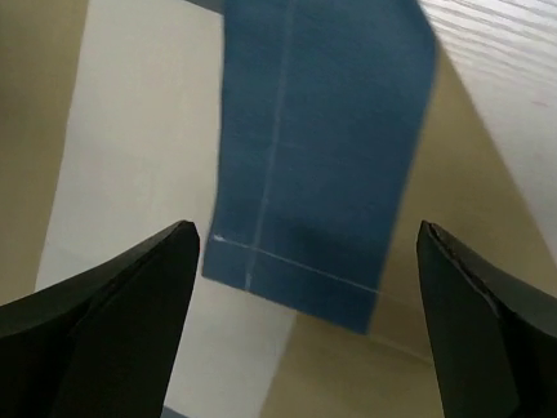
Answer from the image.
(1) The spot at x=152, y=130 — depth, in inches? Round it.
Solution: 9 inches
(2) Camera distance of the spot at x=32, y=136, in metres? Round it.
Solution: 0.26 metres
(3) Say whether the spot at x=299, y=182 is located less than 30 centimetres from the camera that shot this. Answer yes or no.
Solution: Yes
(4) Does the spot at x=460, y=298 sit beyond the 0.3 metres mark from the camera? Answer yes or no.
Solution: No
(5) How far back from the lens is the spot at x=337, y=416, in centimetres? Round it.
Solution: 25 centimetres
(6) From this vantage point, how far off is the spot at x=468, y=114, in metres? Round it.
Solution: 0.20 metres
